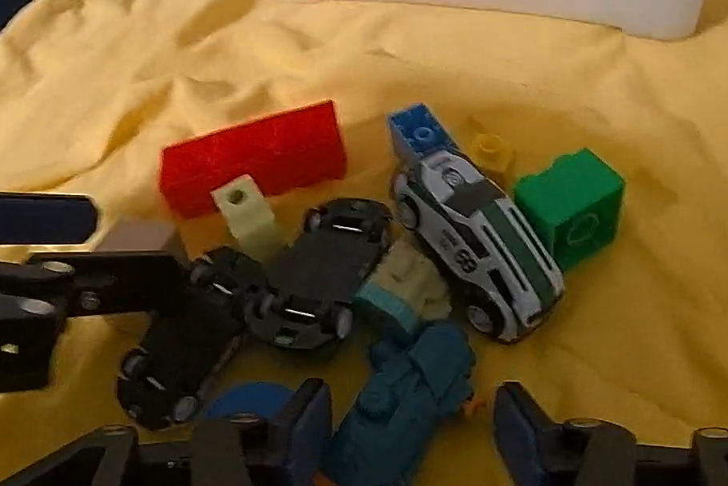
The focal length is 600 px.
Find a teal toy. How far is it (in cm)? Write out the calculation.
Location: (407, 423)
Edges: (362, 388), (437, 433)
Size in pixels = √((437 - 362)² + (433 - 388)²) = 87 px
Actual size ≈ 2.4 cm
Distance from the camera = focal length · actual size / size in pixels = 600 · 2.4 / 87 = 16.6 cm
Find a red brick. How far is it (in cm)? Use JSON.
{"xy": [253, 159], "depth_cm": 21.1}
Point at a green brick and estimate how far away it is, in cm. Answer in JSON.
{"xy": [571, 206], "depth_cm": 17.3}
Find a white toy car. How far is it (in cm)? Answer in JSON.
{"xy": [473, 245], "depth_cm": 16.7}
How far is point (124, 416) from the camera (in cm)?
17.5
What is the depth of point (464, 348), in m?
0.165
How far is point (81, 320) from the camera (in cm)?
19.9
